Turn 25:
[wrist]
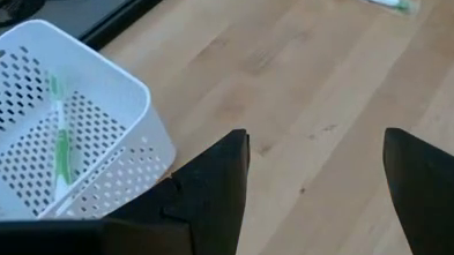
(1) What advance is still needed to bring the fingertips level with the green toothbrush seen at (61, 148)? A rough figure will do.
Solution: Around 8 inches.
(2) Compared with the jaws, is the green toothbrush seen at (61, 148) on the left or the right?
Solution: Left.
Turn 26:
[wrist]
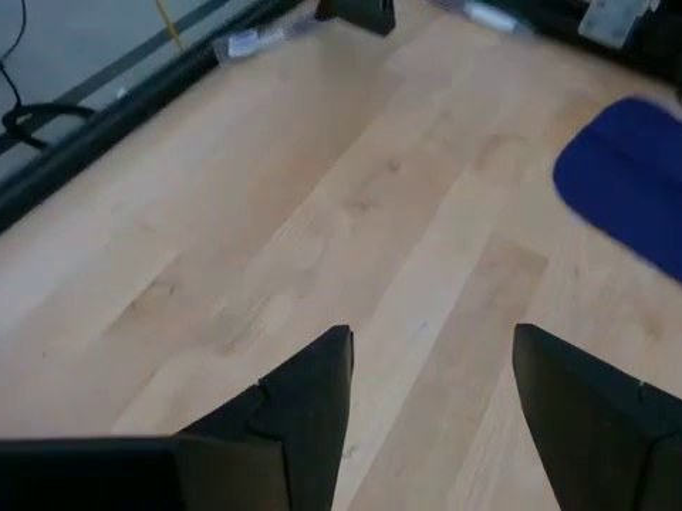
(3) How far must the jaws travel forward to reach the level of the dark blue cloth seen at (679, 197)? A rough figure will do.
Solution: Around 12 inches.
